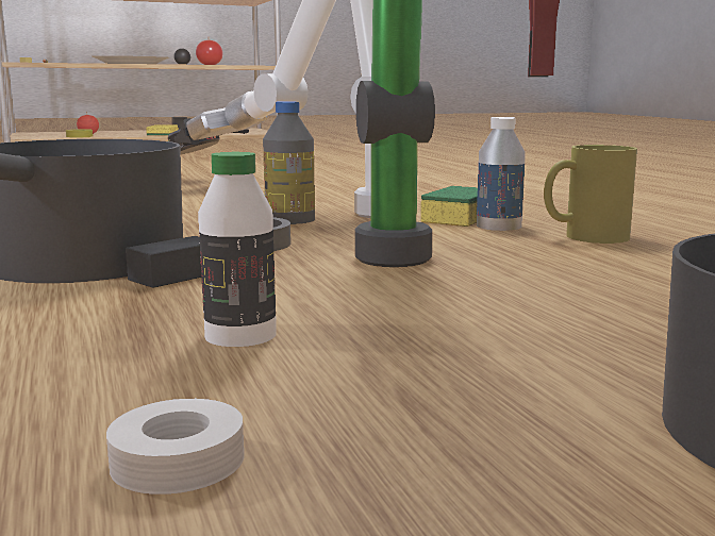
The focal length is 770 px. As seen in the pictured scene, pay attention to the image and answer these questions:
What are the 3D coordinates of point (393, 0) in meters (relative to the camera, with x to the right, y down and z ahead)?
(0.033, -0.248, 0.716)

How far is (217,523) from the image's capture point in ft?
1.09

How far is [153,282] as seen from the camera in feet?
2.30

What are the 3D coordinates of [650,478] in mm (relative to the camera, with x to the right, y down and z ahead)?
(140, 100, 362)

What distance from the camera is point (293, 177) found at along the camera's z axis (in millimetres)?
987

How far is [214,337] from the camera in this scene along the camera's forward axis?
0.55 m

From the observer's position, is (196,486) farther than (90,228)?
No

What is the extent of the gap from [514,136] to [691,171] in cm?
79.2

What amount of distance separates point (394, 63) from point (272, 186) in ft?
1.02

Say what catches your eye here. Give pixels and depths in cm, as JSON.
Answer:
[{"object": "box", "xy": [164, 262], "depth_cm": 70.6}, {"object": "bottle", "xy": [236, 255], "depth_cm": 53.3}]

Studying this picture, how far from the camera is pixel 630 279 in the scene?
72.3 centimetres

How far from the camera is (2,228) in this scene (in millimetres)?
716

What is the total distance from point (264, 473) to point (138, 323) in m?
0.27

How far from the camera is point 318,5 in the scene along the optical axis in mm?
1062

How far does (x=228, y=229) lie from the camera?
52.9 cm

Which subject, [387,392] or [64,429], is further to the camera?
[387,392]

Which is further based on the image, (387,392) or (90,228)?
(90,228)

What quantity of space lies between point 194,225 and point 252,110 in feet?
0.91
